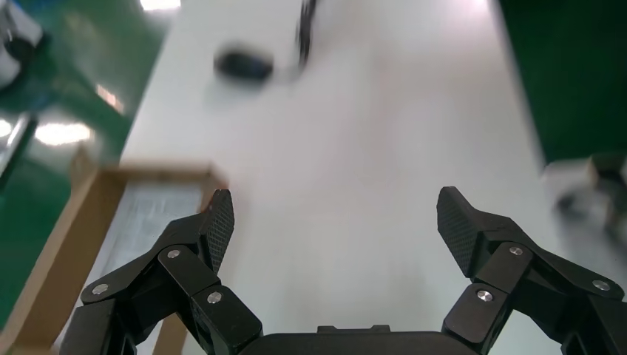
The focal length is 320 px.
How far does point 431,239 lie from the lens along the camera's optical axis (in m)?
0.40

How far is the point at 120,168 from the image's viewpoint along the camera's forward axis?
462 millimetres

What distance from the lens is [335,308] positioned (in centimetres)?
37.4

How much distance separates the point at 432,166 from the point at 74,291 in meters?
0.51

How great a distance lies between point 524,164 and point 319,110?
29.2 cm

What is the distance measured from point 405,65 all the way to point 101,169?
478 mm

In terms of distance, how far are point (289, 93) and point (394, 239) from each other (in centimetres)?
27.8

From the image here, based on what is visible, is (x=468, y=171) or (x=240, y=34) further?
(x=240, y=34)

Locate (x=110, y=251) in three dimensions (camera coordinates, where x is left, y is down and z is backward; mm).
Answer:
(279, 95, -437)

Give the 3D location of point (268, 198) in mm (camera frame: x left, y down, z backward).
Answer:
(62, 23, -441)

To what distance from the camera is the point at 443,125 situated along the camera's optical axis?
46.6 cm

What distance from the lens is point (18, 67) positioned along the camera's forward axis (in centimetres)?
202.2

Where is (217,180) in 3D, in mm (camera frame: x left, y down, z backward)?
(138, -1, -455)

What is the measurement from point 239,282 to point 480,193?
32.8 centimetres

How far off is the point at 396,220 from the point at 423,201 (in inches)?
1.74

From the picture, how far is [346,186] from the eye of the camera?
17.35 inches

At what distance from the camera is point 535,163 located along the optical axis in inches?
16.59

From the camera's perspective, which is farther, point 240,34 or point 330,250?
point 240,34

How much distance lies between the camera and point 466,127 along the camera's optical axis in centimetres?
46.0

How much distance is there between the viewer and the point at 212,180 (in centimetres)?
45.5

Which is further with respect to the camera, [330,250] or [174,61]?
[174,61]
